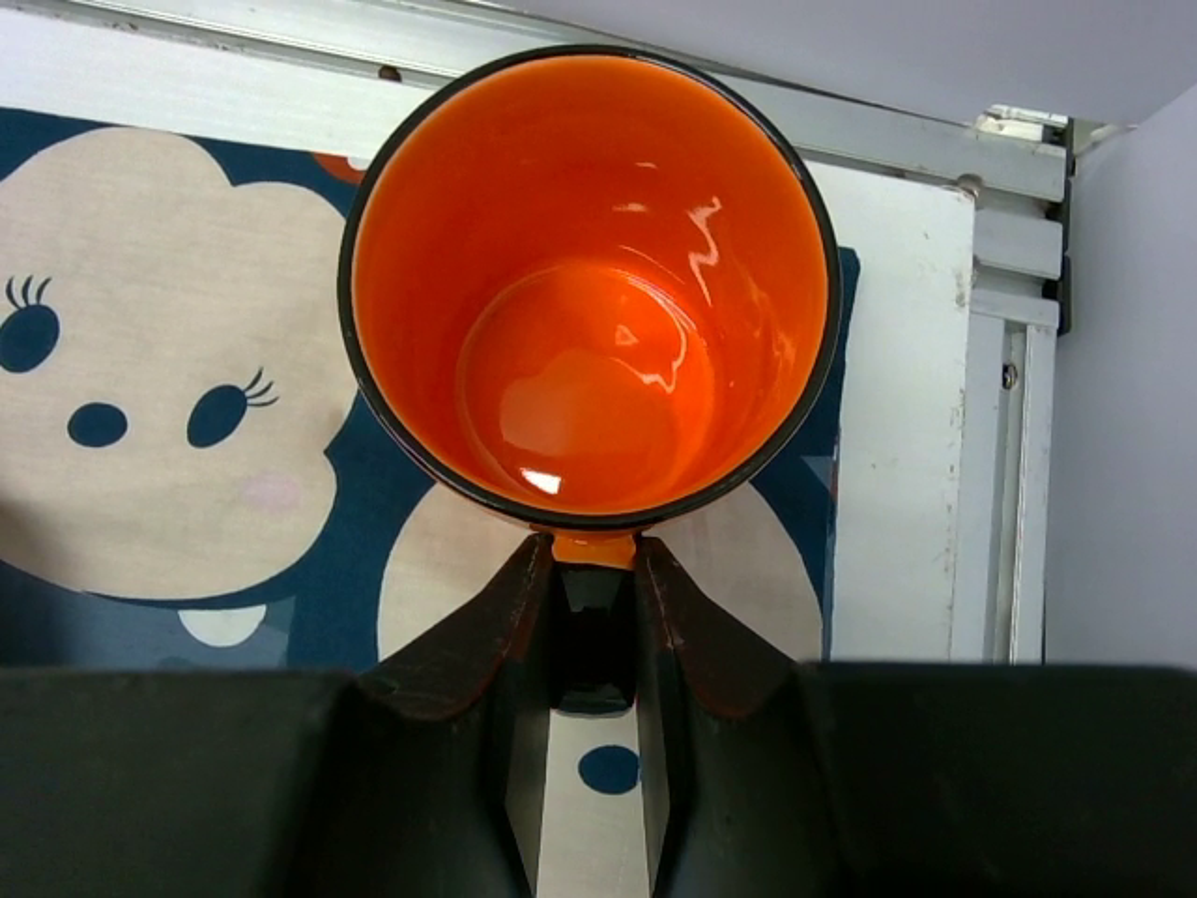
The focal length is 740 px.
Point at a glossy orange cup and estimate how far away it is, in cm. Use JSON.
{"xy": [588, 285], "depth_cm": 16.4}
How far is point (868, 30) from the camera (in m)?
0.23
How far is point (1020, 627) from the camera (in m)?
0.23
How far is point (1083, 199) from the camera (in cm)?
26.0
